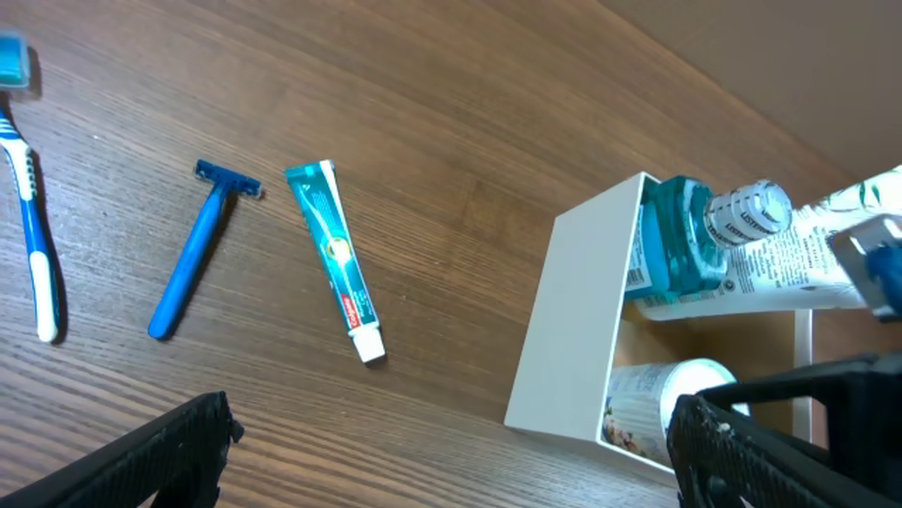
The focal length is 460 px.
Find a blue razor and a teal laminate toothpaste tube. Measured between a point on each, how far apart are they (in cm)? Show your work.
Blue razor: pixel (230, 182), depth ≈ 29.4 cm
Teal laminate toothpaste tube: pixel (312, 178), depth ≈ 31.8 cm
Offset in the image plane ≈ 4.6 cm
Depth offset = 31.8 - 29.4 = 2.4 cm
Straight-line distance = √(offset in the image plane² + depth offset²) = √(4.6² + 2.4²) = 5.2 cm
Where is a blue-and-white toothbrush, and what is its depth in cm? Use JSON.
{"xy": [51, 311], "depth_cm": 24.4}
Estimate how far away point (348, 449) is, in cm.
29.4
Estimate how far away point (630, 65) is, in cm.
50.5
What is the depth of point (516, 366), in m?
0.36
